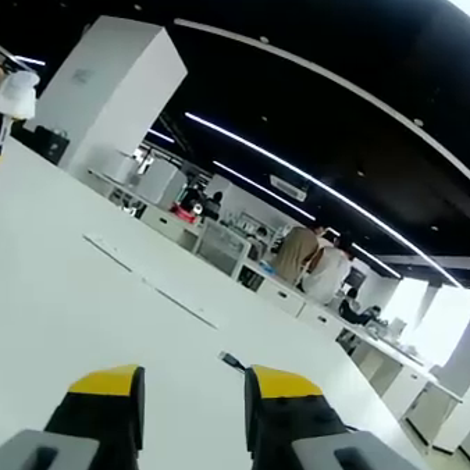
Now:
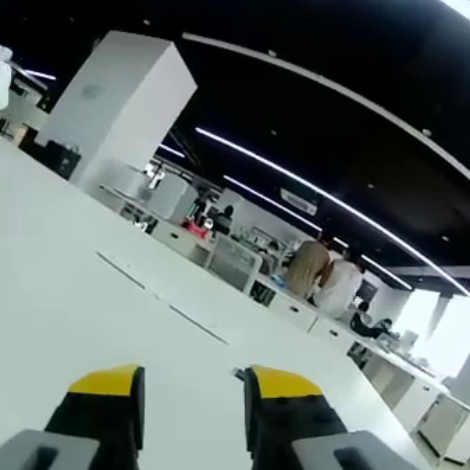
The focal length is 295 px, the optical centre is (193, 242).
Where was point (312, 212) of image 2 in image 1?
[301, 198]
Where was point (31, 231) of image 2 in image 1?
[19, 216]
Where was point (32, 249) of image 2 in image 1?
[20, 234]
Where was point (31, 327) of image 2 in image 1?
[18, 313]
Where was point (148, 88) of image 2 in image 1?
[138, 73]
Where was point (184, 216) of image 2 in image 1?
[172, 201]
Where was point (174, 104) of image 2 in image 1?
[164, 90]
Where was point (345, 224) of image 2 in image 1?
[335, 212]
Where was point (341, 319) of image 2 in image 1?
[329, 305]
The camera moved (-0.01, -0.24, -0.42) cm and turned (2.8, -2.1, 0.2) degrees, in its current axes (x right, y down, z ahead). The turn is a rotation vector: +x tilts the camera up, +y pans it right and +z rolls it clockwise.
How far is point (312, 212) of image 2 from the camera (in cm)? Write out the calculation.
In image 1: (301, 198)
Lens distortion: too large to triangulate
Depth ≈ 454.1 cm
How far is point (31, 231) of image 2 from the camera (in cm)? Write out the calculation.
In image 1: (19, 216)
Lens distortion: too large to triangulate
Depth ≈ 43.8 cm
